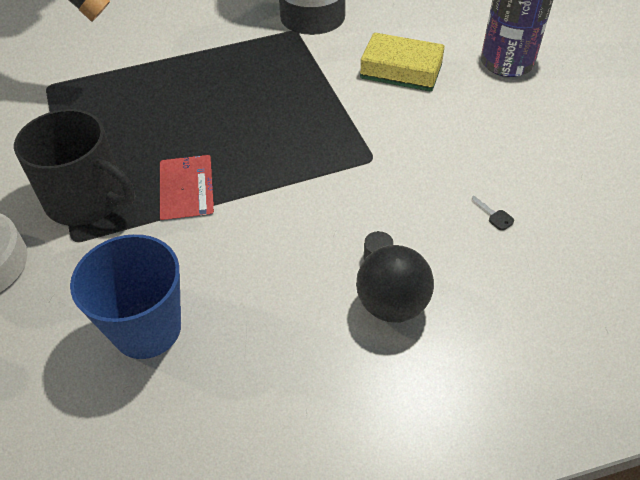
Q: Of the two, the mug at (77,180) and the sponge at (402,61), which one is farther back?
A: sponge
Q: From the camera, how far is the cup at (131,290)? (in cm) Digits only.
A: 58.1
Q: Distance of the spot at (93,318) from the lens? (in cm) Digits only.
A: 49.5
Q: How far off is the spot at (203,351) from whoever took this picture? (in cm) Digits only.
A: 56.6
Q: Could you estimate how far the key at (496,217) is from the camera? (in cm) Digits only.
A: 65.2
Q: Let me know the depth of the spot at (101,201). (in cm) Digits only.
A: 64.7
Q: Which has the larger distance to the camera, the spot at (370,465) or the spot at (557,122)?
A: spot at (557,122)
